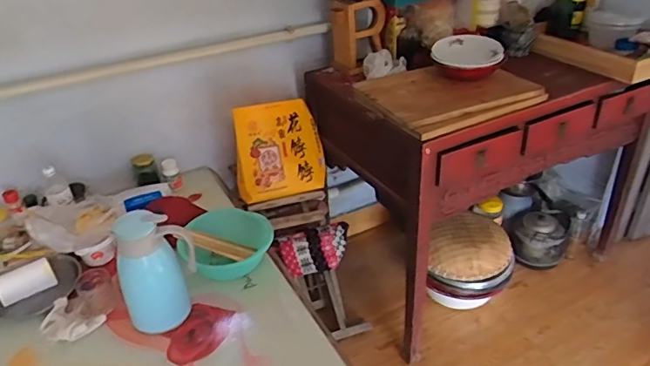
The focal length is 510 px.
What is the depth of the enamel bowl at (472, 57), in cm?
157.2
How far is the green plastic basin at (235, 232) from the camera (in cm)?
140.5
